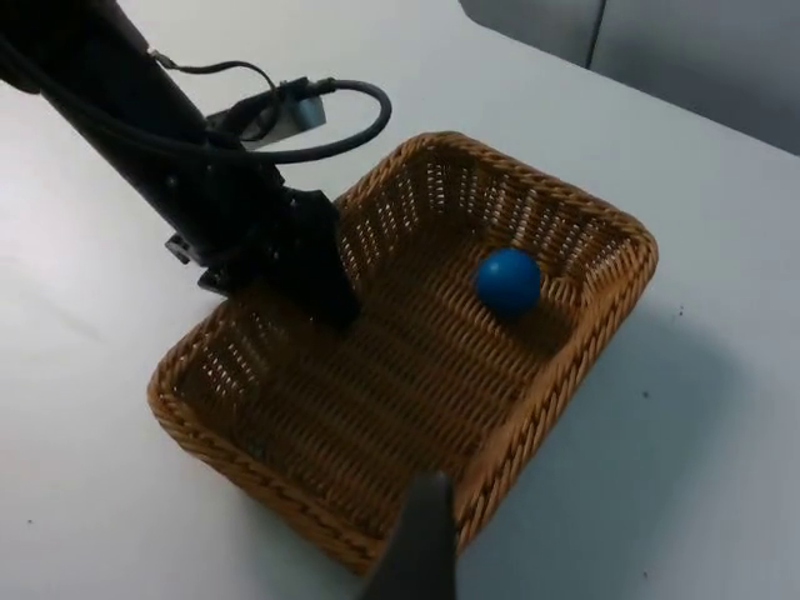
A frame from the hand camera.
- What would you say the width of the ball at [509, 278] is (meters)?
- Around 0.044 meters, I'd say.
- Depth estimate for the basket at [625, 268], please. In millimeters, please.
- That's 499 millimeters.
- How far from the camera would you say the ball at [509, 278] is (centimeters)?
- About 50.4 centimeters from the camera.
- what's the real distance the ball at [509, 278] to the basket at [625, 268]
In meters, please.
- Somewhere around 0.075 meters.
